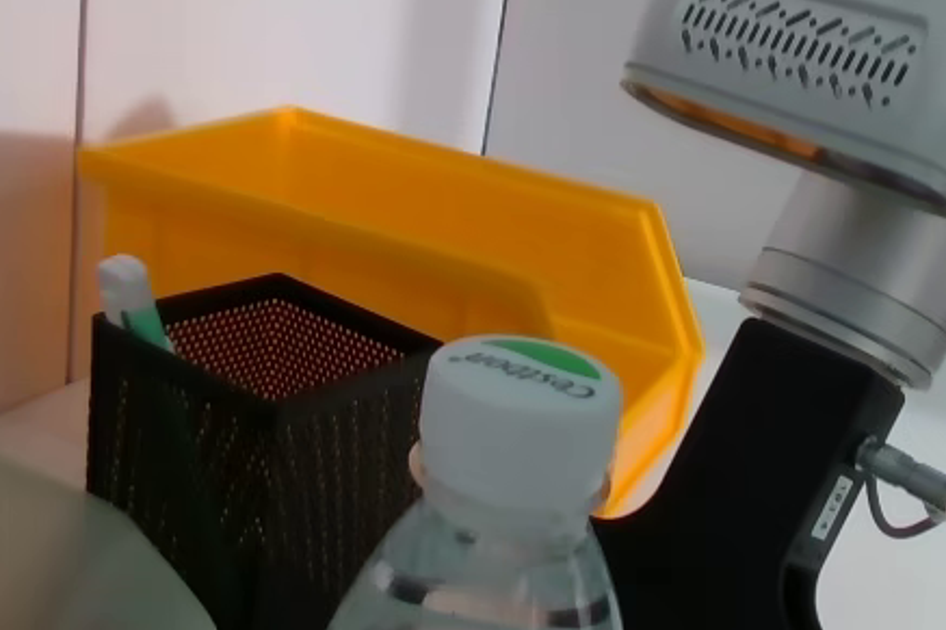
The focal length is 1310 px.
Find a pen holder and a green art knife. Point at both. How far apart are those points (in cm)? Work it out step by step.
Pen holder: pixel (250, 457), depth ≈ 34.8 cm
Green art knife: pixel (130, 299), depth ≈ 35.8 cm
Gap across the image ≈ 5.4 cm
Depth gap = 35.8 - 34.8 = 1.0 cm
Straight-line distance = √(gap across the image² + depth gap²) = √(5.4² + 1.0²) = 5.5 cm
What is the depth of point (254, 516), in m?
0.35
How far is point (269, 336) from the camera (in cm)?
42.5
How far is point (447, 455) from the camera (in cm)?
20.2
